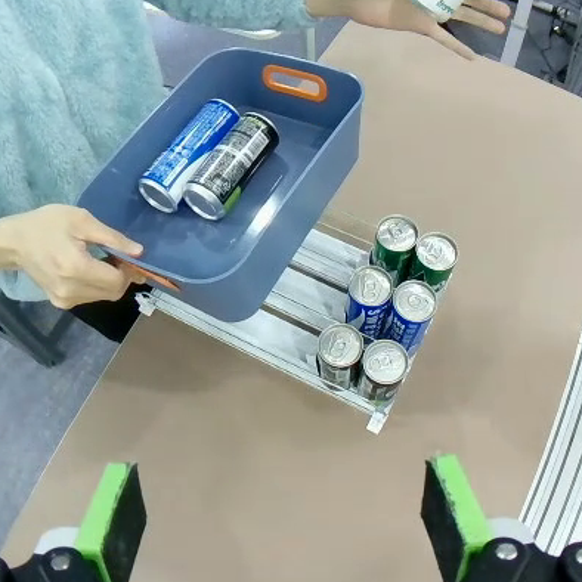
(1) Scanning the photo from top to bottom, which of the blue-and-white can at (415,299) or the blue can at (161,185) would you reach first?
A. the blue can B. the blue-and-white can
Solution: A
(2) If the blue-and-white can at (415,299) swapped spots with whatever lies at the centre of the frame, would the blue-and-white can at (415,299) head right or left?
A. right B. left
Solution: B
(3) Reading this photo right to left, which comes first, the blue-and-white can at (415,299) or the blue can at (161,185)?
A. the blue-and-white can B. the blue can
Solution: A
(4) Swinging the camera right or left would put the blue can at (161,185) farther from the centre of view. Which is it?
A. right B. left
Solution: A
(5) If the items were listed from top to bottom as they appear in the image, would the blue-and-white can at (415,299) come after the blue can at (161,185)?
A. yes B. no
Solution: A
